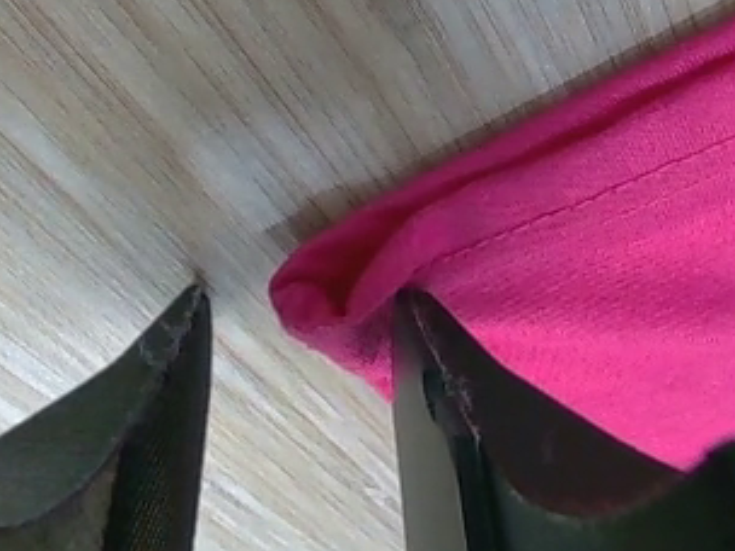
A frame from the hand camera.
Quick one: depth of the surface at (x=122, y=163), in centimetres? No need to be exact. 13 cm
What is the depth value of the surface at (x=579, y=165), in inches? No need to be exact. 5 in
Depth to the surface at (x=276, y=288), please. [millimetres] 146 mm
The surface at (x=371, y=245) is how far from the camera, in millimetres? 141 mm
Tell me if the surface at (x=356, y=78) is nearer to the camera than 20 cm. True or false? true
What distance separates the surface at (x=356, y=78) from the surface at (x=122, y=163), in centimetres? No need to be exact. 3 cm
